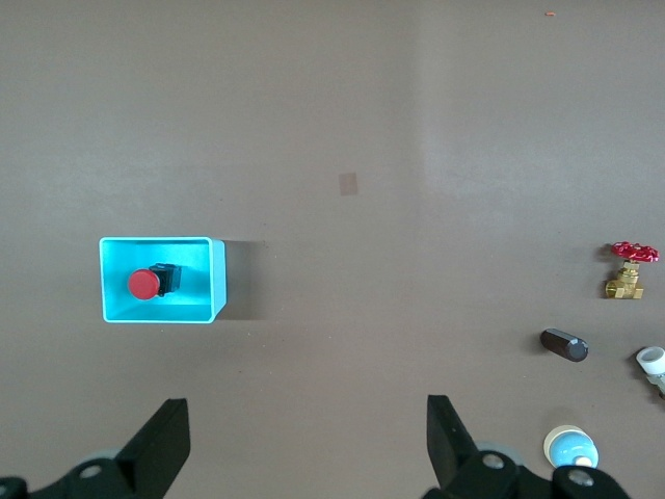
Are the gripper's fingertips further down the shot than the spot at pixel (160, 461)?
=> no
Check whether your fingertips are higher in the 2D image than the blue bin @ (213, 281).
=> no
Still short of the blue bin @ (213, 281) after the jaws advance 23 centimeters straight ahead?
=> yes
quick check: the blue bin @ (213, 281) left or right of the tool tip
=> left
